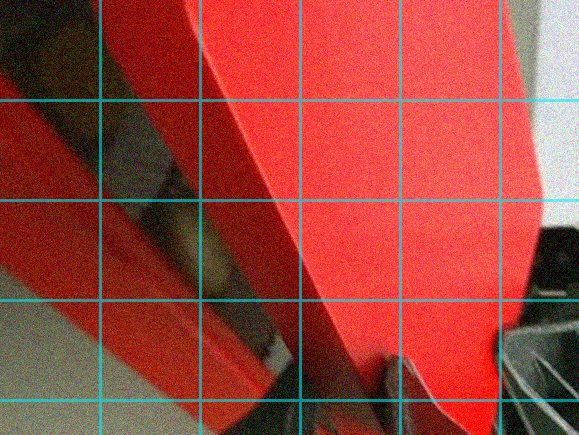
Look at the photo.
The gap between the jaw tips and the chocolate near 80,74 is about ten centimetres.
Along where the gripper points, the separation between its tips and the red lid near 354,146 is two centimetres.
